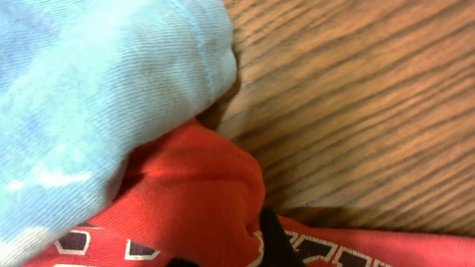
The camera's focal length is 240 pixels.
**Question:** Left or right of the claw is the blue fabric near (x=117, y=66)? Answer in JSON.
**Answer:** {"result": "left"}

